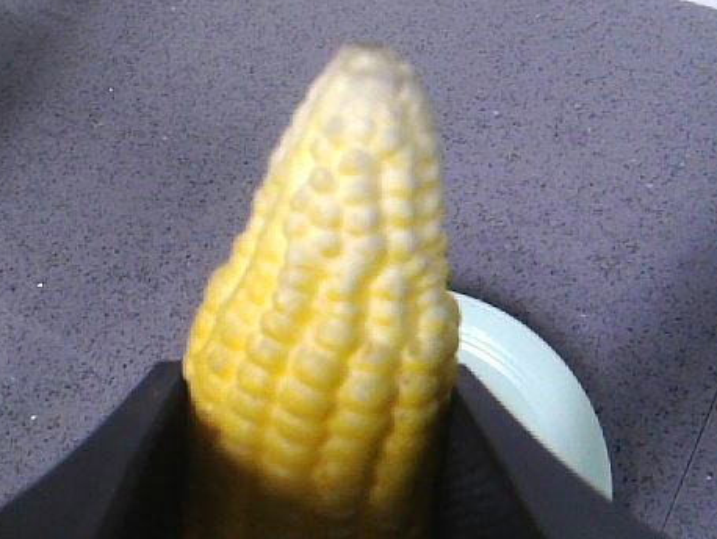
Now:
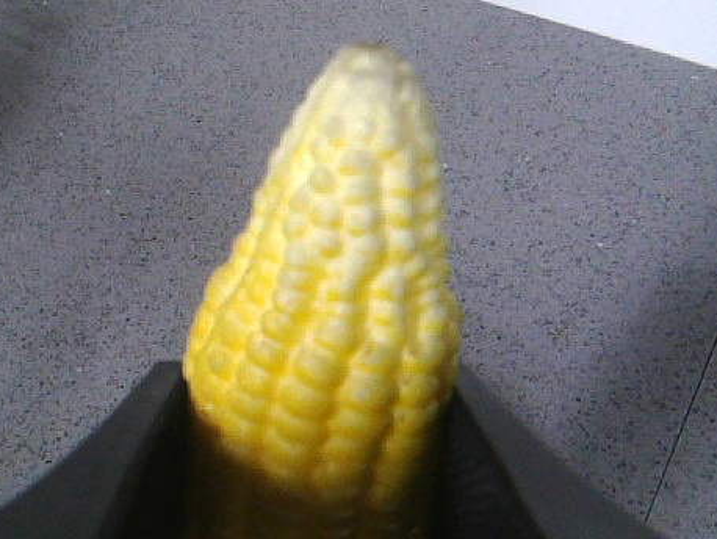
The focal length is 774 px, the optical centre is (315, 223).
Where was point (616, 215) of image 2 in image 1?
[664, 158]
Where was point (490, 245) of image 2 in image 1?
[542, 186]
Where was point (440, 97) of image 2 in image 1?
[489, 48]
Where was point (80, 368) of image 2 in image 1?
[143, 301]
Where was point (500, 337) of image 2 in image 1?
[552, 272]
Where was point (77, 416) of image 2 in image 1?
[142, 344]
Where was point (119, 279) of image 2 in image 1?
[179, 219]
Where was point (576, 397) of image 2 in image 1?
[629, 327]
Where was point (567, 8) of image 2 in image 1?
out of view
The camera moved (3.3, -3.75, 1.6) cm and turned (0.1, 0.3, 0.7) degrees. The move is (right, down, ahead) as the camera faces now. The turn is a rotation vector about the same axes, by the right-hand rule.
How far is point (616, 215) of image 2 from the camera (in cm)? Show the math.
Same point in image 1: (664, 158)
Lens distortion: small
Without the rotation = (664, 158) rotated by (-0.1, -0.3, -0.7) degrees = (658, 155)
Shift in y = 155 - 215 = -60 px
Pixels from centre = 155 - 223 = -68 px
Depth = (focal length · move down - pixels from centre · move ahead) / shift = (774 · (-3.75) - (-68) · 1.6) / (-60) = (-2902.5 - (-108.8)) / (-60) = -2793.7 / (-60) = 46.6 cm
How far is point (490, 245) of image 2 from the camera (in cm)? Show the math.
Same point in image 1: (542, 186)
Lens distortion: small
Without the rotation = (542, 186) rotated by (-0.1, -0.3, -0.7) degrees = (537, 185)
Shift in y = 185 - 245 = -60 px
Pixels from centre = 185 - 223 = -38 px
Depth = (focal length · move down - pixels from centre · move ahead) / shift = (774 · (-3.75) - (-38) · 1.6) / (-60) = (-2902.5 - (-60.8)) / (-60) = -2841.7 / (-60) = 47.4 cm
